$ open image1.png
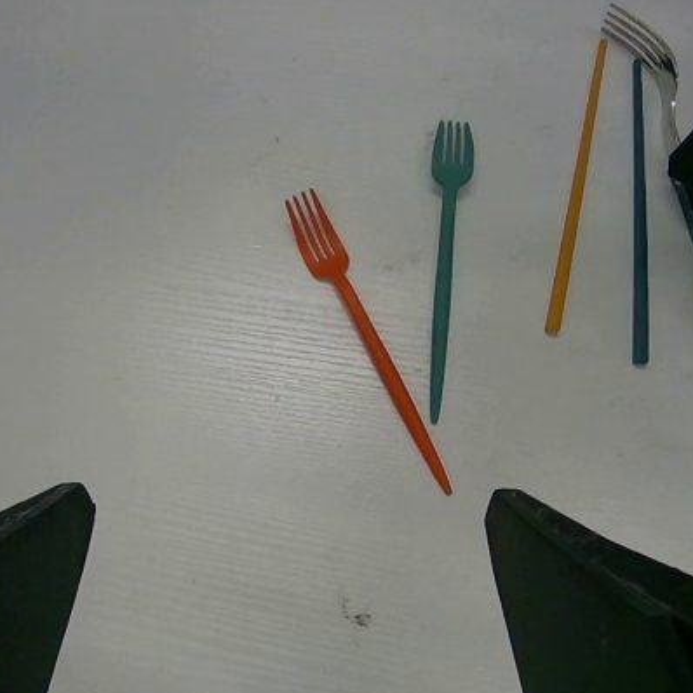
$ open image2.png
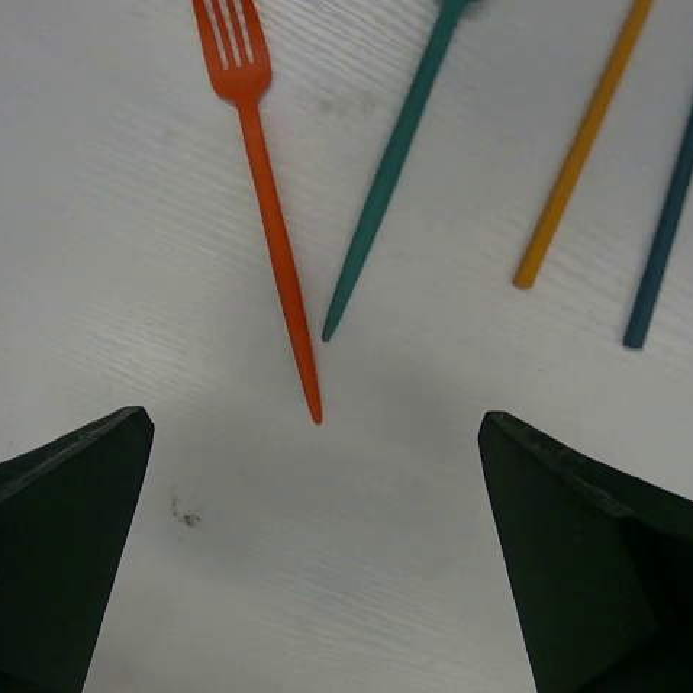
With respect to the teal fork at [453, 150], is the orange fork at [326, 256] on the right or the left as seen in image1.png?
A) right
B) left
B
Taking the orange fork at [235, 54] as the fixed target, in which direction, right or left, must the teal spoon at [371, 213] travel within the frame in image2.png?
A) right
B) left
B
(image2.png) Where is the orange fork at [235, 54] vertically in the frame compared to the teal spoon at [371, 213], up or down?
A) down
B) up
B
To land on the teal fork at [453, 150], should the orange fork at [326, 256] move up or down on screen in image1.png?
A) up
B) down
A
